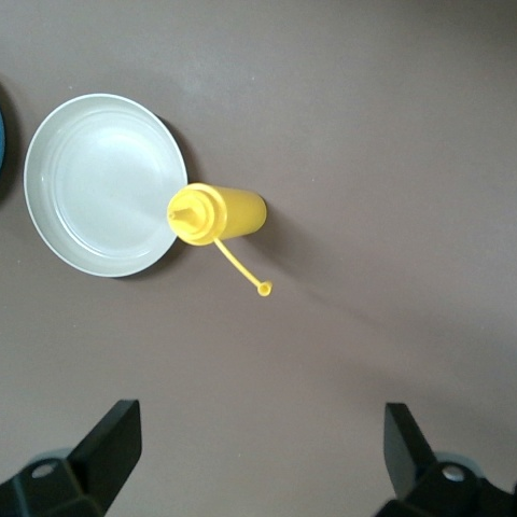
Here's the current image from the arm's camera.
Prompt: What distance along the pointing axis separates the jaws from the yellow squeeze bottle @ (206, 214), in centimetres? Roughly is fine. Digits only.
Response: 15

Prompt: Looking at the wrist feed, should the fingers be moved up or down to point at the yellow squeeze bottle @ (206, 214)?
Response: up

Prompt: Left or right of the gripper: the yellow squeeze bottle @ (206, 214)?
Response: left

